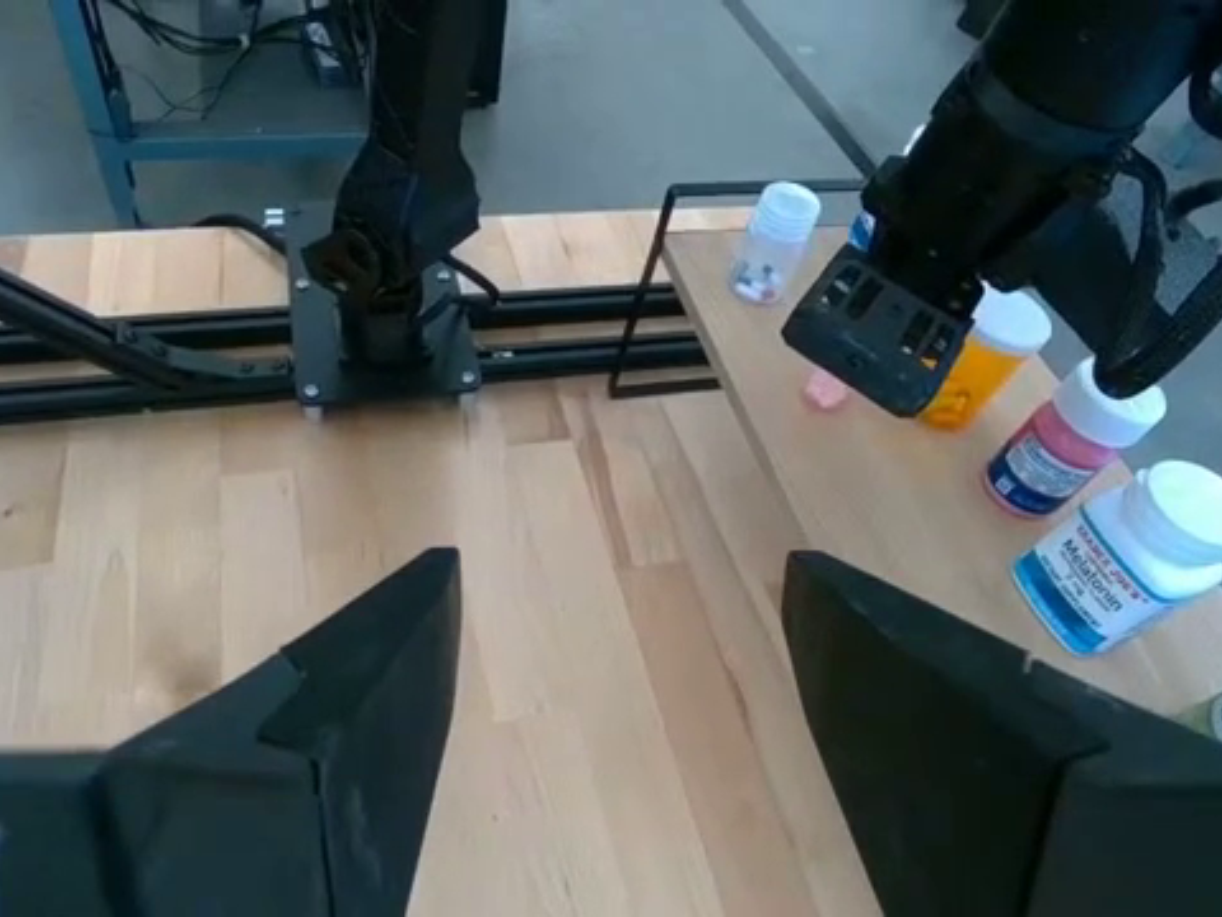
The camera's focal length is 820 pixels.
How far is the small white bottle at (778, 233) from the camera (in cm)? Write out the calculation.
Real size ≈ 6.7 cm
Edges: (750, 302), (798, 186)
Size in the image = √((798 − 750)² + (302 − 186)²) = 126 px
Distance = focal length × real size / size in the image = 820 × 6.7 / 126 = 43.6 cm
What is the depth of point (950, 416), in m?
0.425
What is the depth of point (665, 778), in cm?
44.6
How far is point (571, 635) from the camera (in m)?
0.492
